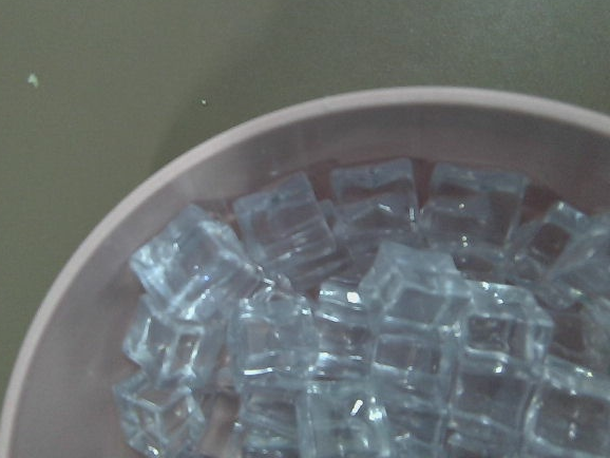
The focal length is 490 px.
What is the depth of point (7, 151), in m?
0.234
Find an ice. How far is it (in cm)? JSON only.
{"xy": [195, 268], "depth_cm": 14.4}
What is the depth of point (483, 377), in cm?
14.4
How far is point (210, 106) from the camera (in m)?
0.213
